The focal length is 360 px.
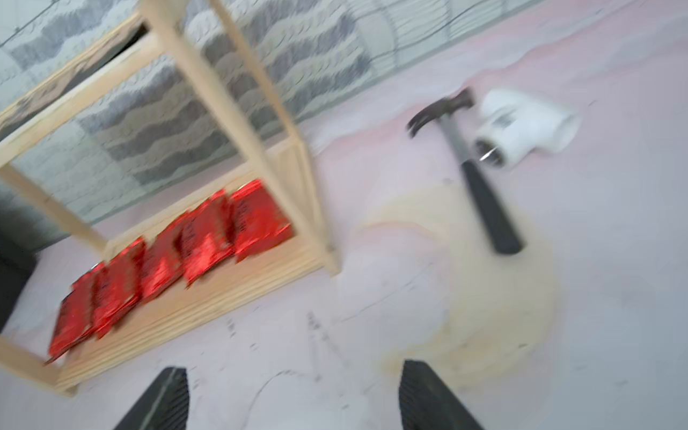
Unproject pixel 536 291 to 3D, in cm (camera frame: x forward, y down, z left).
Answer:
(24.8, 4.2, -11.5)

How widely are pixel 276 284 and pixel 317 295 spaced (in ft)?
0.115

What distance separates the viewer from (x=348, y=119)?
0.437 meters

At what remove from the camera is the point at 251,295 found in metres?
0.298

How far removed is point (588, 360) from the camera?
219 millimetres

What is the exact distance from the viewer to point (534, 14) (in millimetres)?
414

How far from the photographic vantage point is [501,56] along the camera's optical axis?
15.53 inches

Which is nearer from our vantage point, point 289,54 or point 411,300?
point 411,300

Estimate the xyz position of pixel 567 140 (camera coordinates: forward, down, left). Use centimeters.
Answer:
(29.3, -5.3, -16.4)

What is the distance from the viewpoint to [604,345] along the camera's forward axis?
220 mm

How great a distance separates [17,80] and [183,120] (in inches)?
8.92

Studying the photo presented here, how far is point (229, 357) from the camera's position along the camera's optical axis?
0.301 meters

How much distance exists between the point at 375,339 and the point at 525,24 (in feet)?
1.169

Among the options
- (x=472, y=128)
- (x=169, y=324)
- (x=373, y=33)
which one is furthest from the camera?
(x=373, y=33)

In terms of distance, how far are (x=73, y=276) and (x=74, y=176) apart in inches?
6.33

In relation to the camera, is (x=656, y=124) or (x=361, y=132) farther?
(x=361, y=132)

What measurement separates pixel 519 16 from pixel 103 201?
662 mm

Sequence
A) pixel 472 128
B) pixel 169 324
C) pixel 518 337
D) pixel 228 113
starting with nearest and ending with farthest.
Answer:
pixel 228 113
pixel 518 337
pixel 169 324
pixel 472 128

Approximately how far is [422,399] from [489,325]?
0.173 m

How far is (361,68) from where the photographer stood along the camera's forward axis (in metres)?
0.481

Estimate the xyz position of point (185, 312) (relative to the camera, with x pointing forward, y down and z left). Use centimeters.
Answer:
(31.5, 8.1, 14.3)

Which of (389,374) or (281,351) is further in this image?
(281,351)

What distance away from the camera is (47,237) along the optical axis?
0.616 meters
